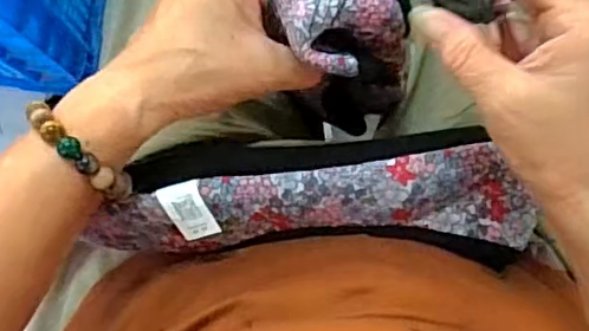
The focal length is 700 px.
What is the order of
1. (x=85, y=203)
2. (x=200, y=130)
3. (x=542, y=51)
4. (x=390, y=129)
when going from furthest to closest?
1. (x=390, y=129)
2. (x=200, y=130)
3. (x=85, y=203)
4. (x=542, y=51)

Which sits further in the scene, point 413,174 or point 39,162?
point 413,174

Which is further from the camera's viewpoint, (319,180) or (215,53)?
(319,180)

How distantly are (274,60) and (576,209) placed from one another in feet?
0.481

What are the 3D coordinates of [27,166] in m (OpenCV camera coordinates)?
(-0.114, 0.000, 0.302)

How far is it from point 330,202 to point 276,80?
7.6 cm

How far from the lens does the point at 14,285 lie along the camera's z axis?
0.992 ft

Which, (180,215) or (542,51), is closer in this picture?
(542,51)

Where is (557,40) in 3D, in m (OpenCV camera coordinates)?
(0.107, -0.051, 0.279)

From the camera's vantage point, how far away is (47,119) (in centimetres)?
30.2

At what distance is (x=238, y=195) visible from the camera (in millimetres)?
352

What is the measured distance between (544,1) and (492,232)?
0.142 meters

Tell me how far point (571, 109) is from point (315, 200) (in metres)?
0.135

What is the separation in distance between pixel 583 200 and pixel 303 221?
5.66 inches

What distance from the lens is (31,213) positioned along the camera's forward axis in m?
0.300

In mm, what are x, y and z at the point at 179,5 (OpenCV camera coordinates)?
(-52, -72, 314)

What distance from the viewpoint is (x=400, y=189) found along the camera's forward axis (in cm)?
36.3

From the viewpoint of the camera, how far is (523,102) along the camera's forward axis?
0.915 ft

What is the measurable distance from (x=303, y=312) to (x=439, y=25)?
14.8 cm

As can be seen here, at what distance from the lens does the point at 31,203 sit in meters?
0.300

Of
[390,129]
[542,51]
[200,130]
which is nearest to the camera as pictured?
[542,51]

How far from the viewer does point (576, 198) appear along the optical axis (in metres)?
0.287

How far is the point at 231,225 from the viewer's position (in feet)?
1.197
